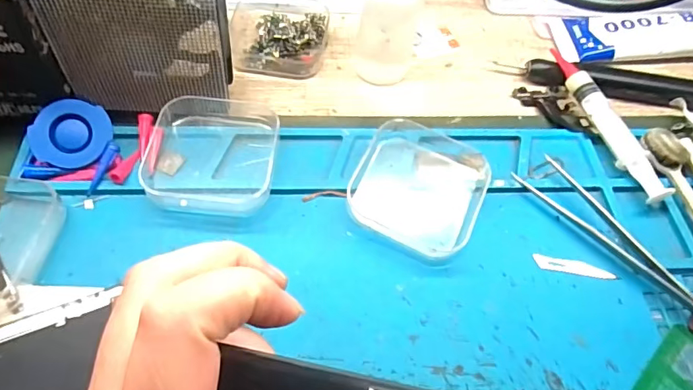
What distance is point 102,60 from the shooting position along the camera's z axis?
23.1 centimetres

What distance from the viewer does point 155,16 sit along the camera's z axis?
21.0 centimetres

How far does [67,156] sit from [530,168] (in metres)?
0.24

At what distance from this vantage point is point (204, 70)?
24.1cm

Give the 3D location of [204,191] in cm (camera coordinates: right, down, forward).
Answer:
(-7.2, -0.2, 24.1)

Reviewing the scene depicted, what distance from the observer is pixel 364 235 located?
0.787 ft

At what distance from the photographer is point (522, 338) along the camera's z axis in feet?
0.72

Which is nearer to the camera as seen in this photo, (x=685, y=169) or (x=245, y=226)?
(x=245, y=226)

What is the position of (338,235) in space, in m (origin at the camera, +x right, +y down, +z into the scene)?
(-0.004, 0.020, 0.239)

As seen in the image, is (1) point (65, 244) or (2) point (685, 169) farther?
(2) point (685, 169)

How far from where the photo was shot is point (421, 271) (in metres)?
0.23

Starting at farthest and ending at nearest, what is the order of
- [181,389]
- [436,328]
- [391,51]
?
[391,51]
[436,328]
[181,389]

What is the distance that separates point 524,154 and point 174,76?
19.6 cm

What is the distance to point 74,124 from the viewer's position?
0.784ft

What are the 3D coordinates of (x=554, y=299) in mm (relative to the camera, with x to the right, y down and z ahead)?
(99, 49, 231)

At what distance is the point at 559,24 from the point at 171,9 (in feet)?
0.88

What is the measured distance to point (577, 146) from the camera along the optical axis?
277mm

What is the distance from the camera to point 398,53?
28.2cm

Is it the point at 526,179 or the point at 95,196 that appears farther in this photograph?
the point at 526,179

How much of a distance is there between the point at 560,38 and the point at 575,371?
0.739 feet

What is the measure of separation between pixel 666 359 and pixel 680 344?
1.2 centimetres

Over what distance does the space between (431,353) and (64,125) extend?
210mm

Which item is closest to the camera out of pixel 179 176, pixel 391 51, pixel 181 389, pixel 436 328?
pixel 181 389
